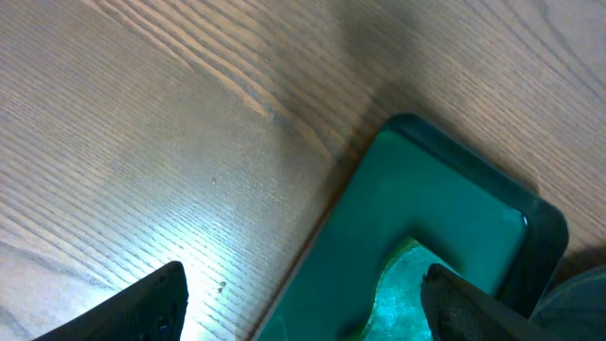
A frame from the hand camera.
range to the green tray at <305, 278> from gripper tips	174 millimeters
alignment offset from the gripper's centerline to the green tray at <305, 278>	1 millimeter to the right, 124 millimeters down
